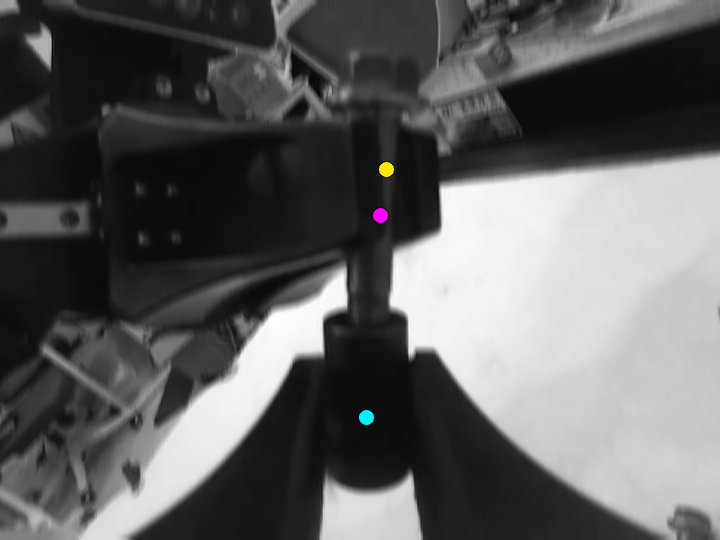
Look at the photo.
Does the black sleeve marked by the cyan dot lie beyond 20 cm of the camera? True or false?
False.

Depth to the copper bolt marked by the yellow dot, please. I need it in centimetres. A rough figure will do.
10 cm.

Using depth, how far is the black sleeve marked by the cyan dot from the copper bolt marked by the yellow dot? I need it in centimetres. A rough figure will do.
5 cm.

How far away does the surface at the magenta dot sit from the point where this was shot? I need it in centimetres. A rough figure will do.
10 cm.

